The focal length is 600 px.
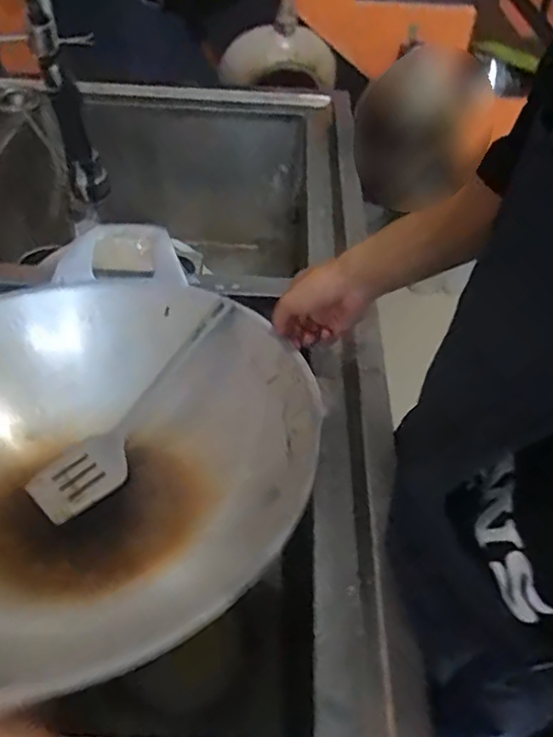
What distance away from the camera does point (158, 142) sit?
1.304 meters

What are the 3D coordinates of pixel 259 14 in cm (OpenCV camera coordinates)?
(-4.2, -84.8, 146.3)

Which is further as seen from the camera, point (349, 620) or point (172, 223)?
point (172, 223)

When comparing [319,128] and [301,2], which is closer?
[319,128]

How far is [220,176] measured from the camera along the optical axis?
1.491 meters

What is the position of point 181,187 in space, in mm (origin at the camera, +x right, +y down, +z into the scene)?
(-225, -429, 1439)

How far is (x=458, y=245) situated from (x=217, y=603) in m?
0.388

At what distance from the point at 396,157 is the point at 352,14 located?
0.357 m

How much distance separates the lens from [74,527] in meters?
0.655

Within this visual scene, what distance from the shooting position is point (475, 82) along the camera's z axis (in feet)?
5.425

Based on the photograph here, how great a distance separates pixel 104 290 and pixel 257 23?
1028 millimetres

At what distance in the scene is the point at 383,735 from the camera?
1.416ft

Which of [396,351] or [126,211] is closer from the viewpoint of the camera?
[396,351]

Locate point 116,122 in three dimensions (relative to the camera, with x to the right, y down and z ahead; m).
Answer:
(-0.310, -0.475, 1.179)

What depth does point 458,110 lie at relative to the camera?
1658 millimetres

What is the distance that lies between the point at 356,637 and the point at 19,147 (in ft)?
3.269

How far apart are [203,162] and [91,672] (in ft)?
4.081

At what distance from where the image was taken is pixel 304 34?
59.96 inches

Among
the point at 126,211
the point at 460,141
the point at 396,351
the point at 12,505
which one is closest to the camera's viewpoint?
the point at 12,505

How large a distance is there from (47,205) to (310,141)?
0.528 meters

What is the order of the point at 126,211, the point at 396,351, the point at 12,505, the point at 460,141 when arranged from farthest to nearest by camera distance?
the point at 460,141 → the point at 126,211 → the point at 396,351 → the point at 12,505

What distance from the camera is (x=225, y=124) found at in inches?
54.42

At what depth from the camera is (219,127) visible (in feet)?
4.511
